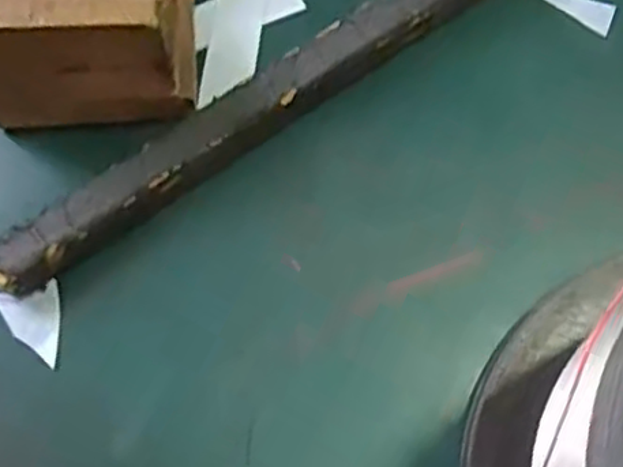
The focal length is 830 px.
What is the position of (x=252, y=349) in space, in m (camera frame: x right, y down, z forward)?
(-0.023, 0.045, 0.321)

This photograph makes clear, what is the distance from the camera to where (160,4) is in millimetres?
301

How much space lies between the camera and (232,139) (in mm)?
333

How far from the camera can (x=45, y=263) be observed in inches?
12.40

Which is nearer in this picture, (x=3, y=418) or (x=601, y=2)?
(x=3, y=418)

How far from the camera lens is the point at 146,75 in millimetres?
327

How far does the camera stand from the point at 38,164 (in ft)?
1.145

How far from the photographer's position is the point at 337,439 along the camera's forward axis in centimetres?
30.5

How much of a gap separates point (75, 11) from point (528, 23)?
192 millimetres

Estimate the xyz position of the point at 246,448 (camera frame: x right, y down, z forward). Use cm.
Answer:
(-2.4, 8.0, 30.5)

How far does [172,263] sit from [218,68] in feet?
0.299

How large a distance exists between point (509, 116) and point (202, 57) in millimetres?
134

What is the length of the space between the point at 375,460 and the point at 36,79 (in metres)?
0.197

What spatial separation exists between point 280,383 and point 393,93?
131 millimetres

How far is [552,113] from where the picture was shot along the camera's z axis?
1.144ft

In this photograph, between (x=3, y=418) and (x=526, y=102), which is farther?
(x=526, y=102)

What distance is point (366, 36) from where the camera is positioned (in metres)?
0.349

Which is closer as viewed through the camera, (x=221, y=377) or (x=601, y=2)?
(x=221, y=377)

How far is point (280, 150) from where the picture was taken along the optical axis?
1.124ft

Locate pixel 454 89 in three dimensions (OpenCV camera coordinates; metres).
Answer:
(0.061, -0.061, 0.354)

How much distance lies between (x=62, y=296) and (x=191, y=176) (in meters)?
0.069
